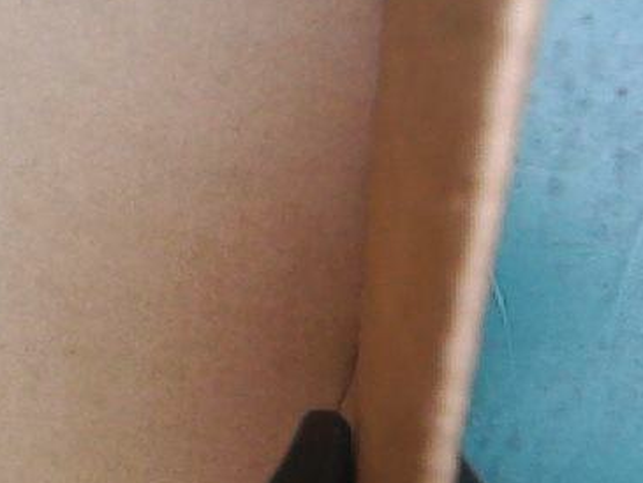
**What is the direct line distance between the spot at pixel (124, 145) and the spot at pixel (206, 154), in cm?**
1.5 cm

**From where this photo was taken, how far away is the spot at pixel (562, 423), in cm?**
16.3 cm

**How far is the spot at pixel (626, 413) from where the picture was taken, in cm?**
16.2 cm

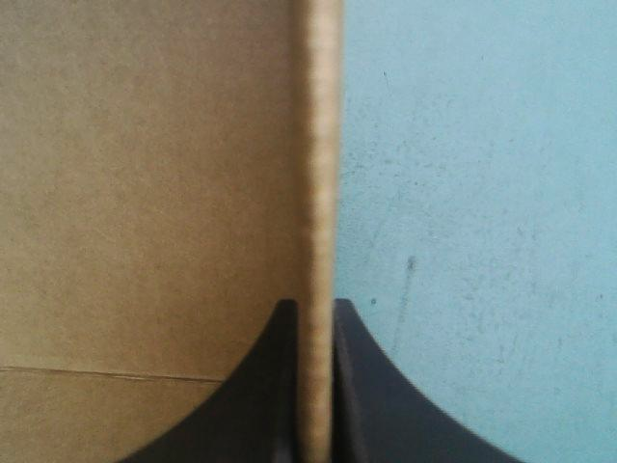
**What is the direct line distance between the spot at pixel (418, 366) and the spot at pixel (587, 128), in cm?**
21.5 cm

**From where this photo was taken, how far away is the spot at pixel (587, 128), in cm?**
35.7 cm

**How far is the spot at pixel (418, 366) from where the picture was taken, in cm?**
32.3 cm

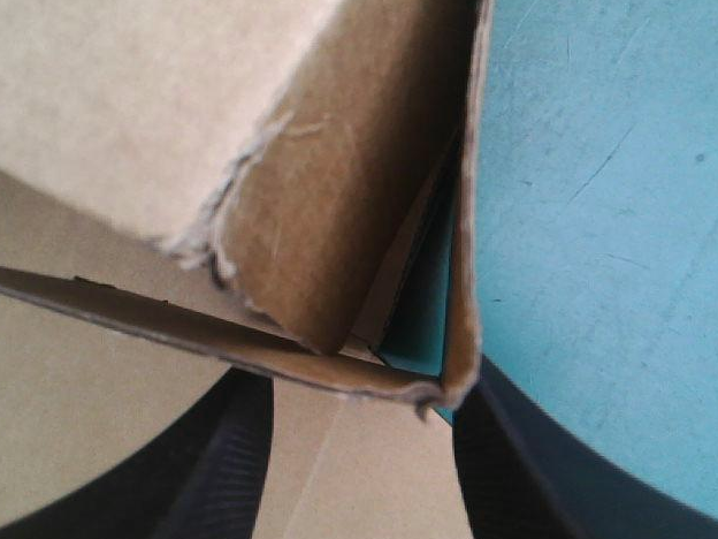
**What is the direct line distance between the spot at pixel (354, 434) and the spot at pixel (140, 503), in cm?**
20.7 cm

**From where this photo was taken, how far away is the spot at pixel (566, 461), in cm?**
8.0 cm

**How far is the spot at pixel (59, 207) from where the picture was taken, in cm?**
30.5 cm

